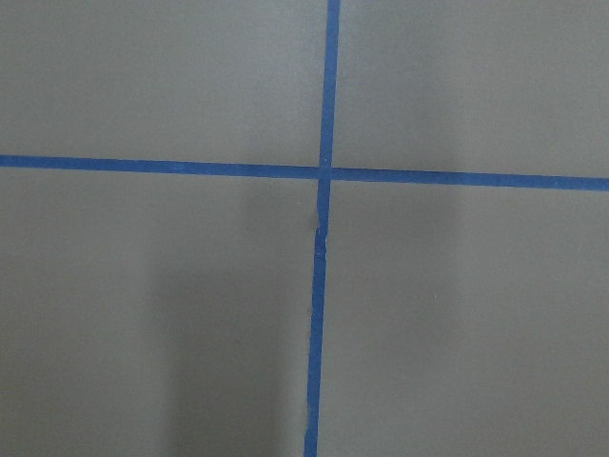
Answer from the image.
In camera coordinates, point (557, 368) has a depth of 33.9 cm.
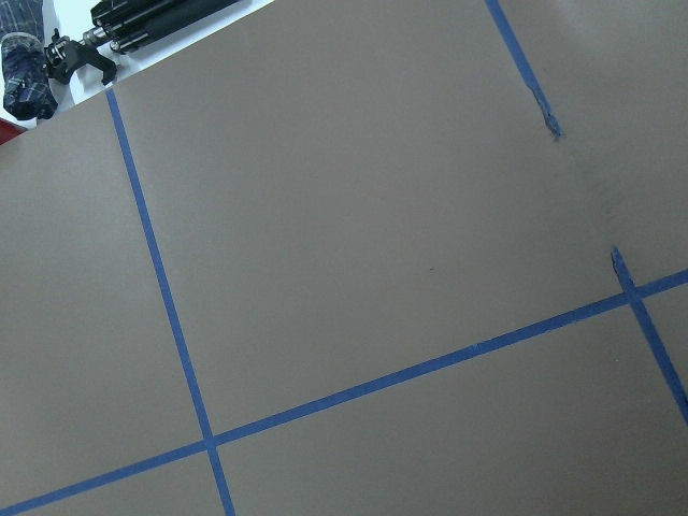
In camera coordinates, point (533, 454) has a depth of 41.3 cm.
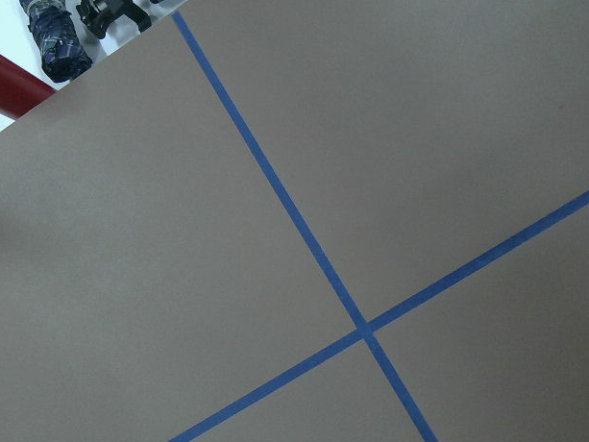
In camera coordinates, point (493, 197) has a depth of 40.4 cm.
